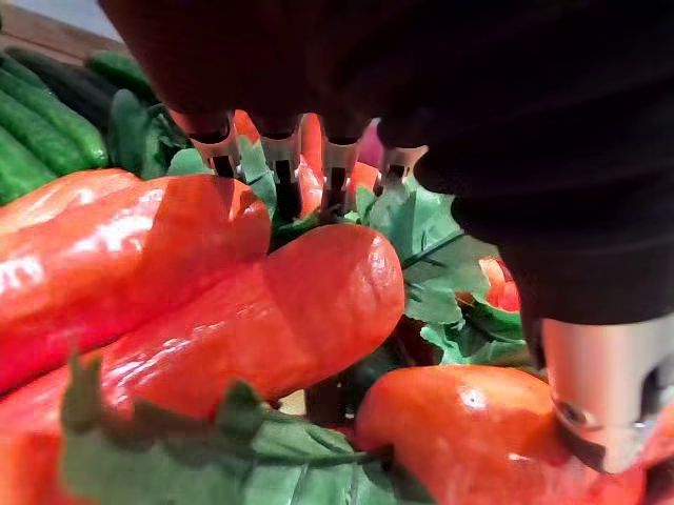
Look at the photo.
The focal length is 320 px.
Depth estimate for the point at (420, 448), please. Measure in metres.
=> Approximately 0.088 m.
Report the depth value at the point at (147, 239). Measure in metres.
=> Approximately 0.097 m.
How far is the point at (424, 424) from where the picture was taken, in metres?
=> Approximately 0.090 m.
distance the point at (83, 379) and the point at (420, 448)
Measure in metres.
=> Approximately 0.090 m.
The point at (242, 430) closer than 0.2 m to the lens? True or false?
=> True.
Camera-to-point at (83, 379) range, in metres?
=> Approximately 0.081 m.
